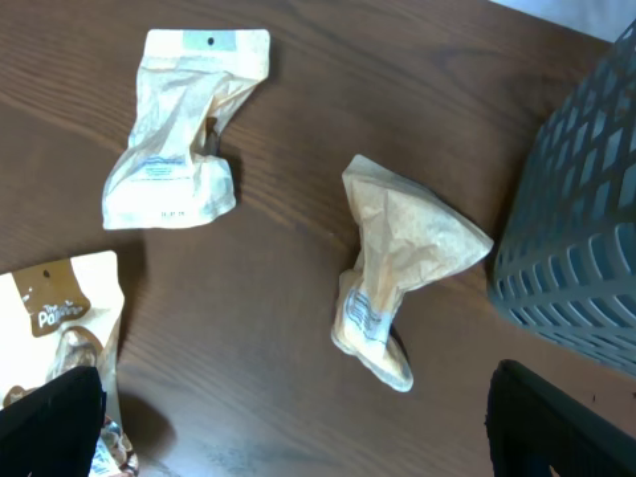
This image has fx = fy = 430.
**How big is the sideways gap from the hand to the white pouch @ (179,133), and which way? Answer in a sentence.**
To be in line with the white pouch @ (179,133), the fingertips should slide 8.2 cm left.

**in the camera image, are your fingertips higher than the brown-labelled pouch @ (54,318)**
No.

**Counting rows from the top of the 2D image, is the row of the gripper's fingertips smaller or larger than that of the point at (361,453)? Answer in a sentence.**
The row number is smaller for the gripper's fingertips.

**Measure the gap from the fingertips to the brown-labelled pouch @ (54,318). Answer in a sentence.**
The separation between the fingertips and the brown-labelled pouch @ (54,318) measures 36.0 cm.

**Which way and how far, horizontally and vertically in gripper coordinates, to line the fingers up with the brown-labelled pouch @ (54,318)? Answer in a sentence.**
The alignment correction needed for the brown-labelled pouch @ (54,318) in the gripper's frame is 19.6 cm left and 16.7 cm down.

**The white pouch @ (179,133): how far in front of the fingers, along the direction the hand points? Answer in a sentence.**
Along the tool axis, the white pouch @ (179,133) sits beyond the tool tip by 32.7 cm.

